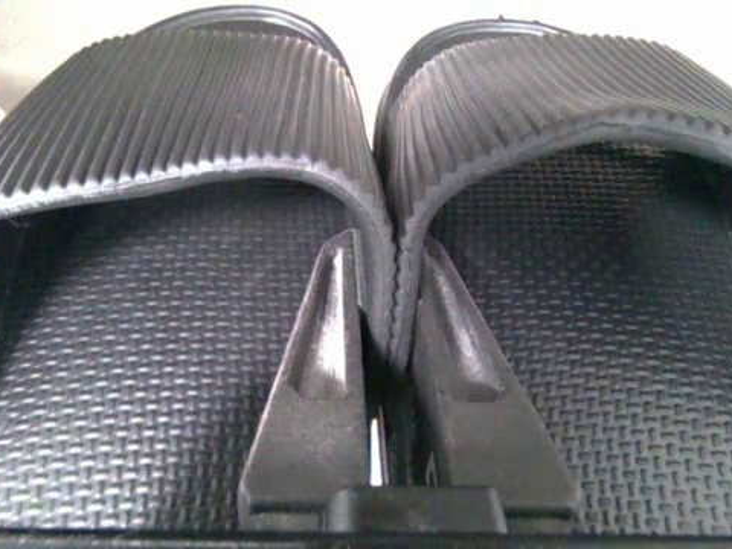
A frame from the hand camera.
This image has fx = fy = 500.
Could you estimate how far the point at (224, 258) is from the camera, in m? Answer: 0.126 metres
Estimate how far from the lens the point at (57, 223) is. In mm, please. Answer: 127 millimetres
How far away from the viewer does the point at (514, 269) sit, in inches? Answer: 5.2 inches
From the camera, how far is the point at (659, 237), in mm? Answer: 136 millimetres
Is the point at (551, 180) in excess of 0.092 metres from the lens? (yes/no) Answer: yes
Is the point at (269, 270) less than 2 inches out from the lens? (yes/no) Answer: no
